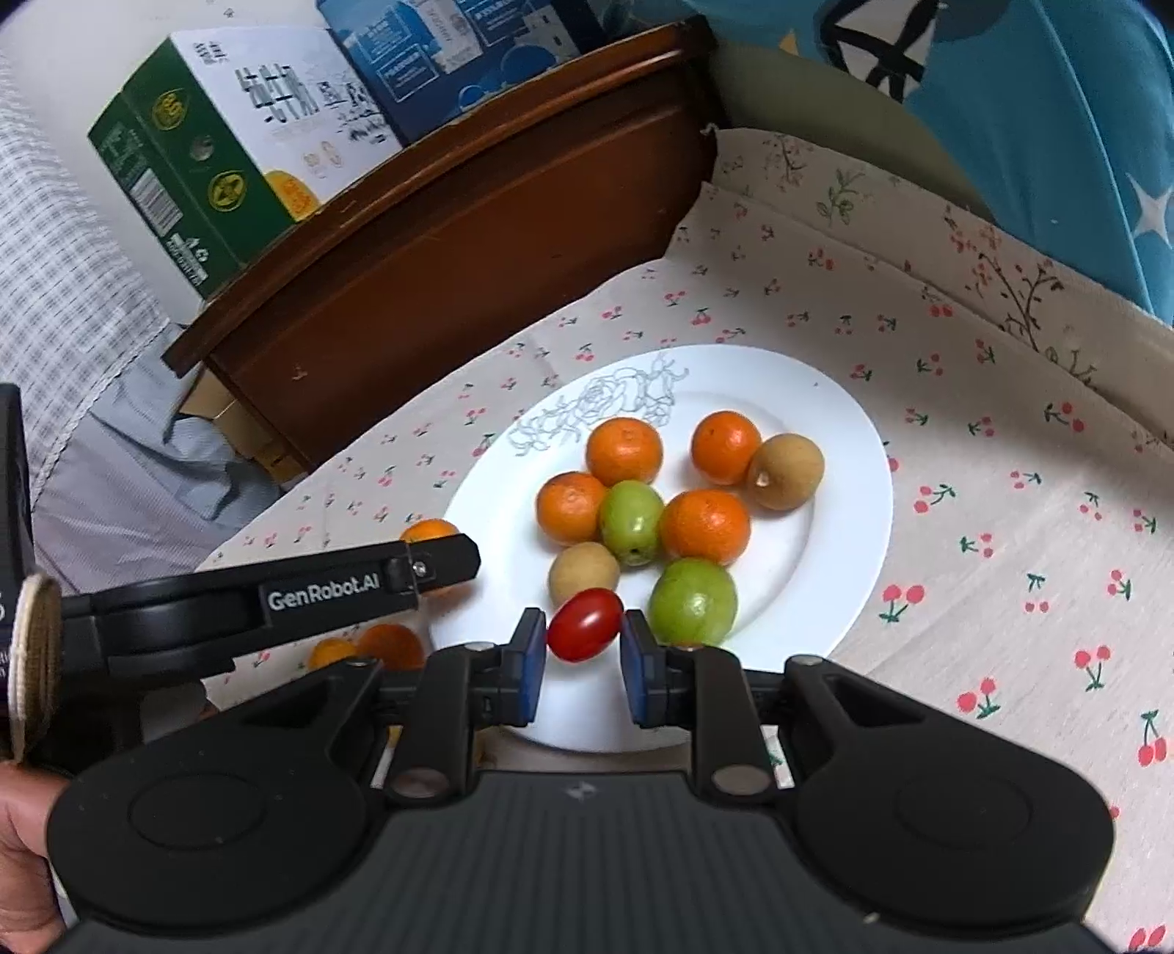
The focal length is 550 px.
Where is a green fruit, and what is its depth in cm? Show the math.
Position in the image: (691, 602)
Edge pixels: (649, 599), (738, 607)
Size in pixels = √((738 − 649)² + (607 − 599)²) = 89 px
Physical size ≈ 2.9 cm
Distance from the camera = focal length × physical size ÷ size in pixels = 550 × 2.9 ÷ 89 = 17.9 cm
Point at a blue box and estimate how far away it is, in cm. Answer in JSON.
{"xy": [455, 58], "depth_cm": 43.0}
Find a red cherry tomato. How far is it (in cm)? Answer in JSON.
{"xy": [583, 626], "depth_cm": 14.3}
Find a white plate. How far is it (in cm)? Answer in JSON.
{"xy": [844, 456], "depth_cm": 19.7}
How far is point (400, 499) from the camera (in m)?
0.334
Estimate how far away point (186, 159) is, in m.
0.260
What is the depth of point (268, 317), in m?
0.371
